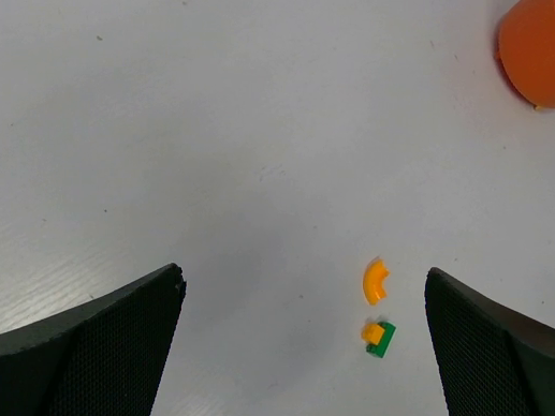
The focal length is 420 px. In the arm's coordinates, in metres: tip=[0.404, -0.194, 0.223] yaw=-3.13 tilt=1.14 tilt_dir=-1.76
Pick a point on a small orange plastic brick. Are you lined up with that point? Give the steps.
Small orange plastic brick: pixel (374, 332)
Going straight down, the gripper lands at: (207, 295)
Gap right in the image ≈ 0.149 m
Gap up in the image ≈ -0.030 m
Image right, in the arm's axes = (cos(yaw), sin(yaw)) = (cos(-3.13), sin(-3.13)) = (-1.000, -0.012)
Image up, in the arm's axes = (-sin(yaw), cos(yaw)) = (0.012, -1.000)
Move = gap right × image right + gap up × image up = 0.149 × (-1.000, -0.012) + (-0.030) × (0.012, -1.000) = (-0.149, 0.028) m
New position = tip + move = (0.404, -0.194) + (-0.149, 0.028) = (0.255, -0.166) m
Length of the move = √((-0.149)² + 0.028²) = 0.152 m
Lined up (within 0.02 m)? 0.152 ≥ 0.02, so no
